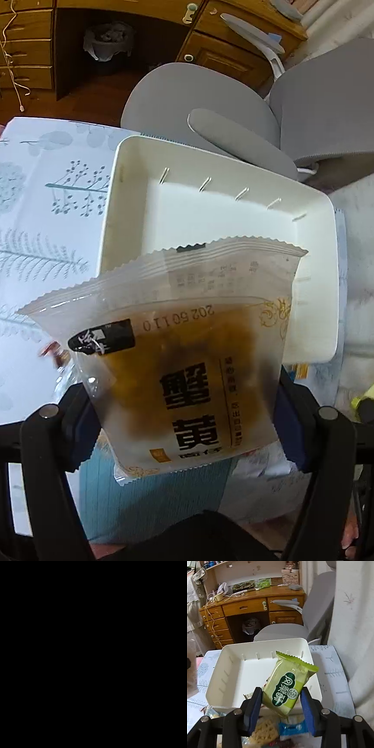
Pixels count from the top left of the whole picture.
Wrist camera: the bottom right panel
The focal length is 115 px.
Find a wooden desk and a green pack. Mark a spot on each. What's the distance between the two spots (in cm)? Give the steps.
Wooden desk: pixel (252, 606), depth: about 99.9 cm
Green pack: pixel (290, 684), depth: about 11.2 cm
Offset in the image plane: about 61.3 cm
Depth offset = 99.9 - 11.2 = 88.7 cm
Distance = sqrt(offset in the image plane^2 + depth offset^2) = sqrt(61.3^2 + 88.7^2) = 107.8 cm
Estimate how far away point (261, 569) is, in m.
1.104
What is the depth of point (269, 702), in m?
0.108
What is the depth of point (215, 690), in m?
0.313
